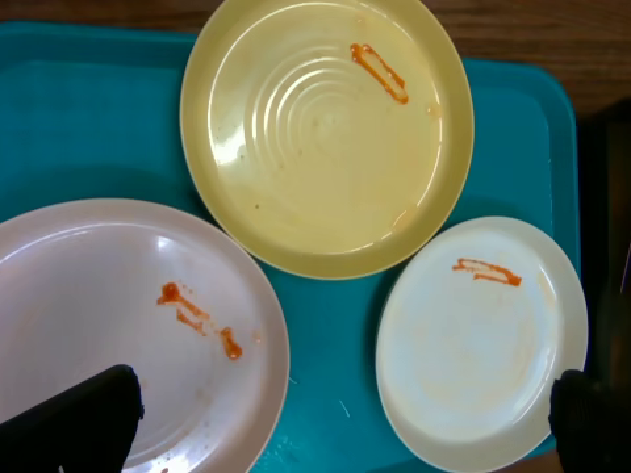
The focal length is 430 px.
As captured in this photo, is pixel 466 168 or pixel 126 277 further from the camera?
pixel 466 168

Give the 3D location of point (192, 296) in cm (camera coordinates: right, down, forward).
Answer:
(-7.2, 3.5, 25.7)

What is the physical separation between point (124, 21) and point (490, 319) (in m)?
0.317

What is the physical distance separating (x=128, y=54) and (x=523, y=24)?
29.3 centimetres

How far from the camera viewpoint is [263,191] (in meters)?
0.265

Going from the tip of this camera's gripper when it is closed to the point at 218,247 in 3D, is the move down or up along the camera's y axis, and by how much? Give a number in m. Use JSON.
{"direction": "up", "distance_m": 0.028}

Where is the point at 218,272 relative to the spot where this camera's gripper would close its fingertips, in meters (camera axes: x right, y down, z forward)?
(-0.063, -0.012, 0.164)

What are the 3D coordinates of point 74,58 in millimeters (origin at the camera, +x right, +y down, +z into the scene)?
(-131, -97, 240)

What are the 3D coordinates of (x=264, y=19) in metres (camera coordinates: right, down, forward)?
(-0.028, -0.122, 0.242)

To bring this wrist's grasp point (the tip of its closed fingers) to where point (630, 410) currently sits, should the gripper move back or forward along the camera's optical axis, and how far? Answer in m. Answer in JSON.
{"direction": "back", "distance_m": 0.026}

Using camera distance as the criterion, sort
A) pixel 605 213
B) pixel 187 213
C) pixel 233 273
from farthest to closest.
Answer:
1. pixel 605 213
2. pixel 233 273
3. pixel 187 213

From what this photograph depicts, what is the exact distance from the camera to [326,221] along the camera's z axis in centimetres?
27.9

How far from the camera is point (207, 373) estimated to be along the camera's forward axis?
260 millimetres

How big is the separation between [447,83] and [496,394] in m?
0.237

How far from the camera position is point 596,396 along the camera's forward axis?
0.250 feet

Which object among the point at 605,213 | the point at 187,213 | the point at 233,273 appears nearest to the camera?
the point at 187,213

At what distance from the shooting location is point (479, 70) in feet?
1.000

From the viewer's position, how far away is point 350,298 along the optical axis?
291 mm

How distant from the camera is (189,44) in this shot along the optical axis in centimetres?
24.5

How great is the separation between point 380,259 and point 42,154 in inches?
8.00

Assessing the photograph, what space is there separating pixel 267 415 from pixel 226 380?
0.033 m

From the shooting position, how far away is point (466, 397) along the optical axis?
316 mm

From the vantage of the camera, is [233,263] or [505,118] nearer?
[233,263]

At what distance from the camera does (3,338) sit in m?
0.227

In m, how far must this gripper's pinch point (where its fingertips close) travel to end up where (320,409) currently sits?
0.209

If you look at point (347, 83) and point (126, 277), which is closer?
point (126, 277)

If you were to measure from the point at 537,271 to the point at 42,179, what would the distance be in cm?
33.7
